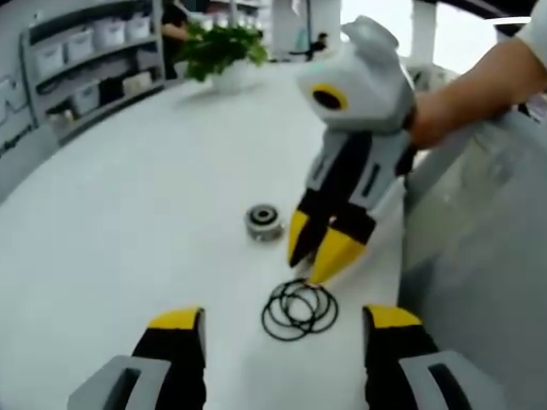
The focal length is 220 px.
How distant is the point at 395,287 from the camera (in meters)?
0.18

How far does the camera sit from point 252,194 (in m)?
0.29

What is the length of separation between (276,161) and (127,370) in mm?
337

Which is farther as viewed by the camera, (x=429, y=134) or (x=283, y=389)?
(x=429, y=134)

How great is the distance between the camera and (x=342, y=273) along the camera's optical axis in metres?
0.20

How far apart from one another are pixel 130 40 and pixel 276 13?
3638mm

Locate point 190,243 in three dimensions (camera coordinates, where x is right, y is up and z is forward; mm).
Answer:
(-92, -42, 236)

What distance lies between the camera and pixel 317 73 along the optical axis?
0.13 metres

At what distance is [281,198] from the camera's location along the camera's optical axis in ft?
0.93

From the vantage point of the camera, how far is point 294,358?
0.14 metres

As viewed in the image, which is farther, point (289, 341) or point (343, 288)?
point (343, 288)

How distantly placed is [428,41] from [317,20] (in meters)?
2.41

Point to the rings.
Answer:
[299,307]

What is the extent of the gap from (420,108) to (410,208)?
185 millimetres

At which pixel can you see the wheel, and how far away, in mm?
(264,221), 229 mm

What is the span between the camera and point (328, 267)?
0.15m

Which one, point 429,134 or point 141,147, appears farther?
point 141,147

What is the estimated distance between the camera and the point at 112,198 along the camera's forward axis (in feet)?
1.02

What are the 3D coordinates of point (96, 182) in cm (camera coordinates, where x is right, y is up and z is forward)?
(-36.4, 4.5, 35.9)
